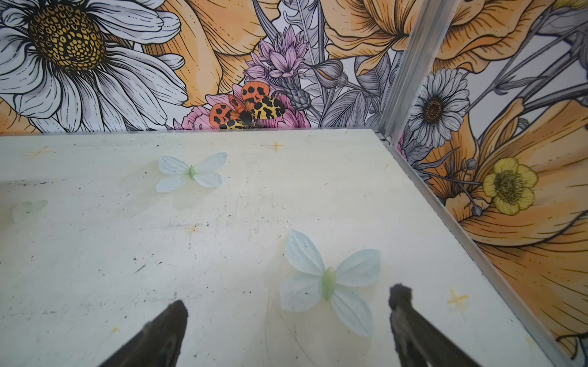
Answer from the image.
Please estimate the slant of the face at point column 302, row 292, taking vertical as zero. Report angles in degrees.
89
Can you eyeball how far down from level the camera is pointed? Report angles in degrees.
42
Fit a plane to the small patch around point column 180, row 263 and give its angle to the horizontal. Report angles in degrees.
0
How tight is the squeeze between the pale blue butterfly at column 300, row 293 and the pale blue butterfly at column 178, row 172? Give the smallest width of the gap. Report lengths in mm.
130
